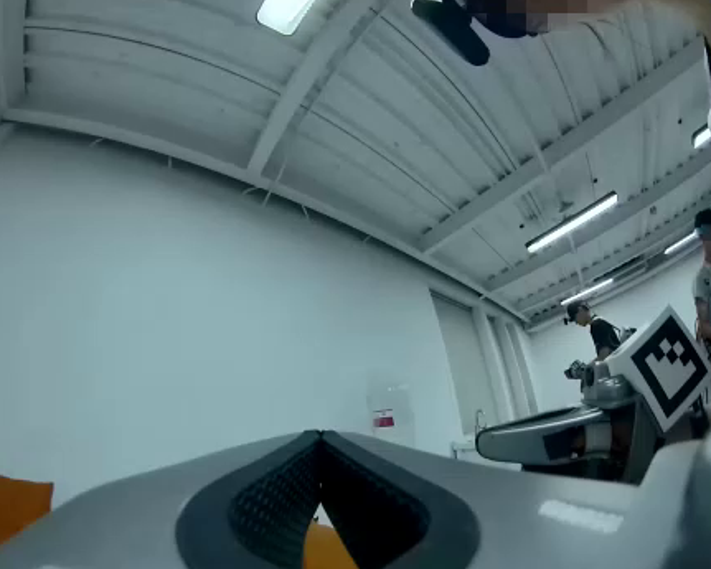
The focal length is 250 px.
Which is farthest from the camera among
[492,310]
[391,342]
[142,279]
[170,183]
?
[492,310]

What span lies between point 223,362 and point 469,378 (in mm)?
2794

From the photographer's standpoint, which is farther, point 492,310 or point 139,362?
point 492,310

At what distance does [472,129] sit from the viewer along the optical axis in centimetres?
162.5

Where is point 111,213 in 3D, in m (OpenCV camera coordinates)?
(-1.235, -0.422, 0.924)

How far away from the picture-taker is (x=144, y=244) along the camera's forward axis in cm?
98.9

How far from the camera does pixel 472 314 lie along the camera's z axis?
369.2cm

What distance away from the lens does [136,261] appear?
92.8 centimetres

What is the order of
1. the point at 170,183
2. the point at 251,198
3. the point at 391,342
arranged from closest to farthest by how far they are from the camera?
the point at 170,183, the point at 251,198, the point at 391,342

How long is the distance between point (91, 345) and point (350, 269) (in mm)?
1681

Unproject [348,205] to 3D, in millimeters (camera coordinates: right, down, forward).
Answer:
(-45, -648, 2026)

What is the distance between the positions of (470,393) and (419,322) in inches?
50.33

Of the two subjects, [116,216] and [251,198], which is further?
[251,198]

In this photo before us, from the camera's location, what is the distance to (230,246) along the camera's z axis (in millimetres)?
1332

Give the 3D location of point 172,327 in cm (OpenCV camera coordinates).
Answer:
(-81.4, 17.6, 91.9)

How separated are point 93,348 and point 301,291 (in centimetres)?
113.7

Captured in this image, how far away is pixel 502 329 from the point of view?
3987 millimetres

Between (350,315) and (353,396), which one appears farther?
(350,315)

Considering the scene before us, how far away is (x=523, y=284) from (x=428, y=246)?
8.207 feet

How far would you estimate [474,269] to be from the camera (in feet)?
10.797

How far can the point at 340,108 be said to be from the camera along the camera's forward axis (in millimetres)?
1408

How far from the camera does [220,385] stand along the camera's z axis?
943 mm

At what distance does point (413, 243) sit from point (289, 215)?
126.1cm
